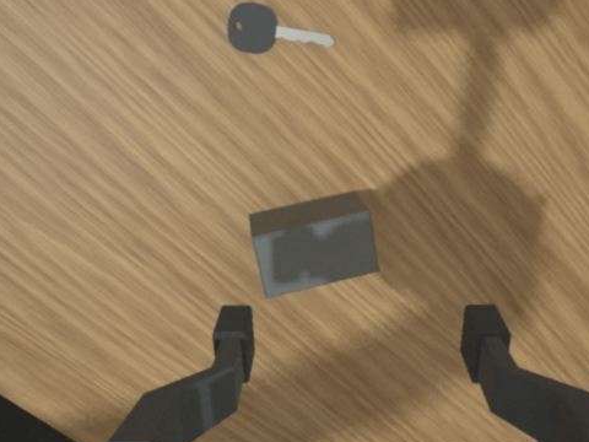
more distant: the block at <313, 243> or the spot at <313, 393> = spot at <313, 393>
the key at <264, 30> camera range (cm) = 24.1
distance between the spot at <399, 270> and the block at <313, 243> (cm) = 7.5
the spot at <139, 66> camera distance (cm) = 24.4
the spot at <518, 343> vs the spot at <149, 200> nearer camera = spot at <149, 200>
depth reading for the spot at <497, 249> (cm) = 30.0
